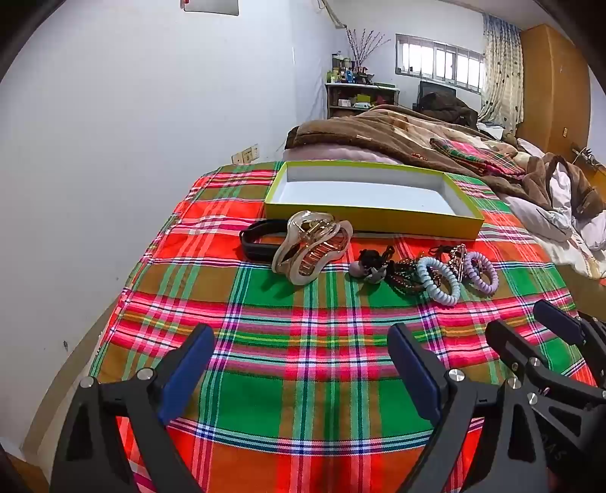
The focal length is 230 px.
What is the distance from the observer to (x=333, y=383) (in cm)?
14.1

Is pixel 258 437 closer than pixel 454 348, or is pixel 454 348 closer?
pixel 258 437

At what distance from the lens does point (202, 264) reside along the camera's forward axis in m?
0.233

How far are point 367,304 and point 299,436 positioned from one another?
0.119 metres

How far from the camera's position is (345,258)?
23.4 centimetres

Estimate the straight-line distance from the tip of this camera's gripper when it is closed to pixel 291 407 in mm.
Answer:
60

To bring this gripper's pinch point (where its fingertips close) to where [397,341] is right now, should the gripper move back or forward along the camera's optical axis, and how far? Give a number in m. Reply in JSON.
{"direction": "back", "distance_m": 0.034}

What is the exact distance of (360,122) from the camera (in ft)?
2.151

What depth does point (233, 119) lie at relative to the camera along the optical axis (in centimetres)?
106.8

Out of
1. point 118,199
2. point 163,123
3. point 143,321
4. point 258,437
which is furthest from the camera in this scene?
point 163,123

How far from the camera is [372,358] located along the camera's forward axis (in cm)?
15.2

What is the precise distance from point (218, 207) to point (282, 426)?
28.8 cm

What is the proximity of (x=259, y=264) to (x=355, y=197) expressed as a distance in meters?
0.181

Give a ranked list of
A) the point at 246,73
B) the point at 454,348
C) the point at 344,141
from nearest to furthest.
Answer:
the point at 454,348, the point at 344,141, the point at 246,73

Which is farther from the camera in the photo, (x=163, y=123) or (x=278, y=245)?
(x=163, y=123)

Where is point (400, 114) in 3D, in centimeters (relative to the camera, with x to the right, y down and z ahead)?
(53.9, -78.4, 98.6)

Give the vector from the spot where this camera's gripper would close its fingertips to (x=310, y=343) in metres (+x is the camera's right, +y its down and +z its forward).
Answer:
(0.008, 0.027, 0.038)

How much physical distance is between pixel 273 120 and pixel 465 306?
5.217ft

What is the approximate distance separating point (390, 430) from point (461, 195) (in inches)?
12.77

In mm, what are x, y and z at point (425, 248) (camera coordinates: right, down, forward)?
(143, -14, 236)

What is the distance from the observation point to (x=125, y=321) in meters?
0.178

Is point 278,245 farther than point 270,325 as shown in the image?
Yes

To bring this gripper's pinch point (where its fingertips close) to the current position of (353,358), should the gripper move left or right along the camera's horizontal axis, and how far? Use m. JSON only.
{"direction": "right", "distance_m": 0.039}

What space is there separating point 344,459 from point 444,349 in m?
0.110

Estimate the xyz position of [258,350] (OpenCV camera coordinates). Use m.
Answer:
(-0.030, 0.067, 0.163)

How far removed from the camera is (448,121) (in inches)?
63.04

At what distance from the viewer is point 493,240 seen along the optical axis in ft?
0.791
